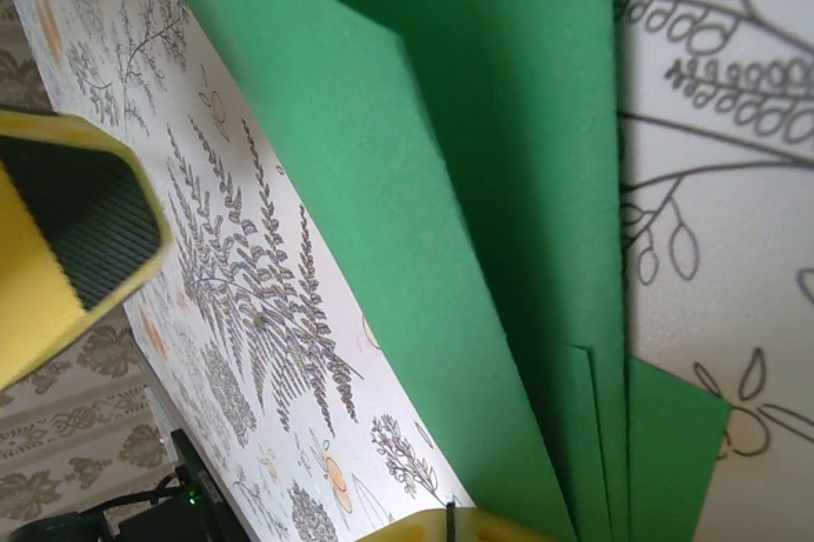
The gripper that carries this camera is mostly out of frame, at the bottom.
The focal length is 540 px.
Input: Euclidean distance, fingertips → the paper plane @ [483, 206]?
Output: 0.058 metres
